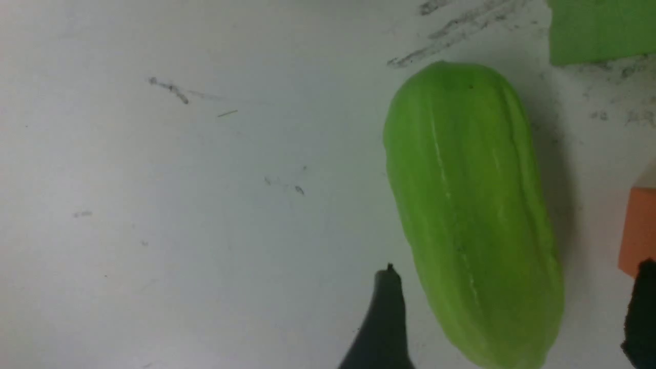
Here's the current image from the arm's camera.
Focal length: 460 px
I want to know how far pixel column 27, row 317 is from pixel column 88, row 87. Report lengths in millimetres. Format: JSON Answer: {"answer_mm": 103}
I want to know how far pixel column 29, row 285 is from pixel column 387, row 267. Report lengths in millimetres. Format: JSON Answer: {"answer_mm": 152}
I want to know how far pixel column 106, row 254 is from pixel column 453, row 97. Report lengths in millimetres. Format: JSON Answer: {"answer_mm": 153}
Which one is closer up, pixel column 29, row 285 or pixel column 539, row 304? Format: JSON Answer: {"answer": "pixel column 539, row 304"}
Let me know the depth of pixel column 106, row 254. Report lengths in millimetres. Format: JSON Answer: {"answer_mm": 196}
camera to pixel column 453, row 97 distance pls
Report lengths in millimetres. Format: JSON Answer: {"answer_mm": 149}
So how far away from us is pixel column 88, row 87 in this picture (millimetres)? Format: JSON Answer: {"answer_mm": 183}
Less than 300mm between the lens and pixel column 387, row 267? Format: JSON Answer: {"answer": true}
